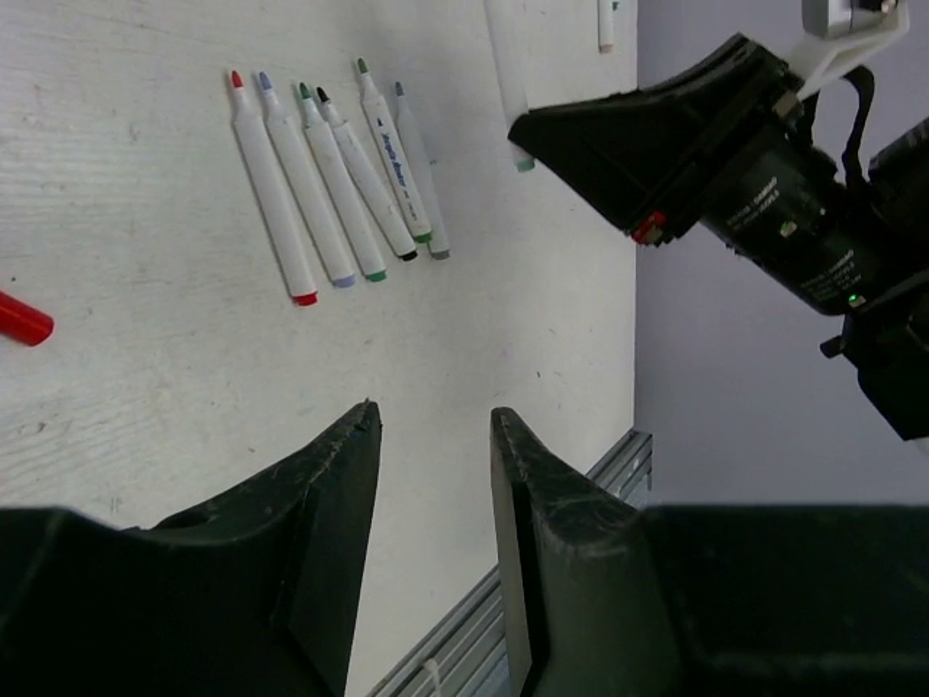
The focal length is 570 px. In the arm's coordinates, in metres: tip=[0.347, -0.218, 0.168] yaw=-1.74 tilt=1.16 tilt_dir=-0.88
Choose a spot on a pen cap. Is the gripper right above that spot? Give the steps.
Pen cap: pixel (26, 325)
Where the gripper would land: (133, 370)
Offset right in the picture ≈ -0.040 m
Offset up in the picture ≈ 0.021 m
Picture right, in the arm's axes = (cos(yaw), sin(yaw)) = (cos(-1.74), sin(-1.74)) = (-0.168, -0.986)
Picture up, in the arm's axes = (-sin(yaw), cos(yaw)) = (0.986, -0.168)
Move = offset right × picture right + offset up × picture up = -0.040 × (-0.168, -0.986) + 0.021 × (0.986, -0.168) = (0.027, 0.036) m
Target = tip + move = (0.347, -0.218) + (0.027, 0.036) = (0.374, -0.182) m
Distance to move = √(0.027² + 0.036²) = 0.045 m
Lined up (within 0.02 m)? 0.045 ≥ 0.02, so no
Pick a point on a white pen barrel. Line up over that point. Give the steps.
White pen barrel: pixel (311, 195)
Where the gripper would land: (133, 370)
Offset right in the picture ≈ 0.087 m
Offset up in the picture ≈ 0.081 m
Picture right, in the arm's axes = (cos(yaw), sin(yaw)) = (cos(-1.74), sin(-1.74)) = (-0.168, -0.986)
Picture up, in the arm's axes = (-sin(yaw), cos(yaw)) = (0.986, -0.168)
Move = offset right × picture right + offset up × picture up = 0.087 × (-0.168, -0.986) + 0.081 × (0.986, -0.168) = (0.065, -0.099) m
Target = tip + move = (0.347, -0.218) + (0.065, -0.099) = (0.412, -0.317) m
Distance to move = √(0.065² + (-0.099)²) = 0.118 m
Lined up to begin with (within 0.02 m)? 0.118 ≥ 0.02, so no
